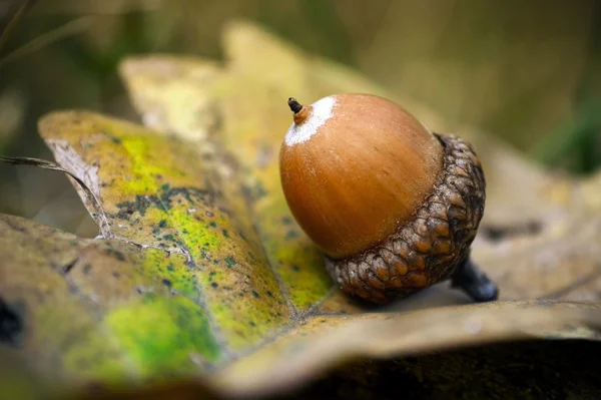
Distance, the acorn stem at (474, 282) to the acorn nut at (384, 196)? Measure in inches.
0.7 in
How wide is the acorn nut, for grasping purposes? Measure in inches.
0.8 in
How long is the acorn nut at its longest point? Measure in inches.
1.2 in
